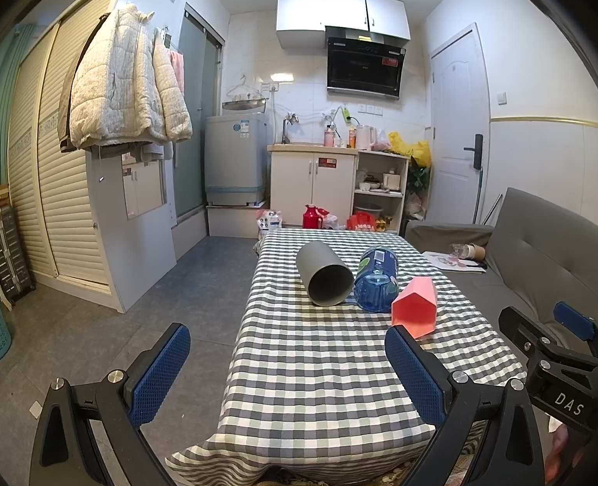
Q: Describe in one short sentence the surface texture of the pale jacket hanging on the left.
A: The jacket has a quilted, puffy texture.
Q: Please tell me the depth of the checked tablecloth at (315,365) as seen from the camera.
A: 0.24 m
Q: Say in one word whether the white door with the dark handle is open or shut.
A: Shut
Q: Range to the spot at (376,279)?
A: 0.32 m
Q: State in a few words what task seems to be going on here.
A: Handling objects on a table
